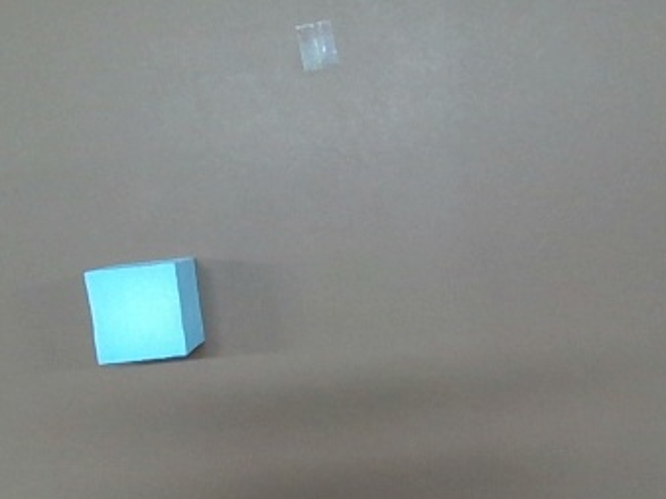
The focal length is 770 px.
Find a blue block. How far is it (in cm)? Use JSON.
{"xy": [142, 302], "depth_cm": 48.6}
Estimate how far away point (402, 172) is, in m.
0.526
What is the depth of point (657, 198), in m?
0.526
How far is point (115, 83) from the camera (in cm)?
51.6
